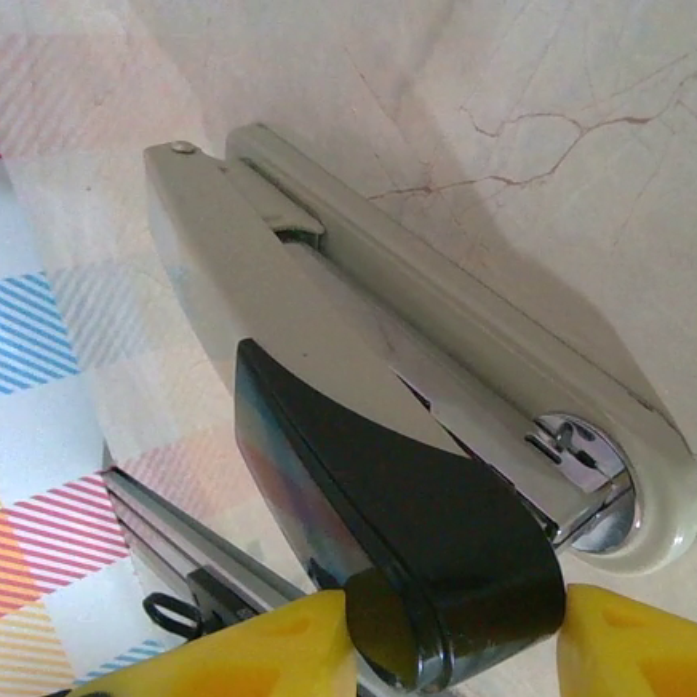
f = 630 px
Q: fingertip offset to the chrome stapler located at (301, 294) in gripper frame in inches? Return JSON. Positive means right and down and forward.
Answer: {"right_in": -1.2, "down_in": -1.4, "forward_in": 1.9}
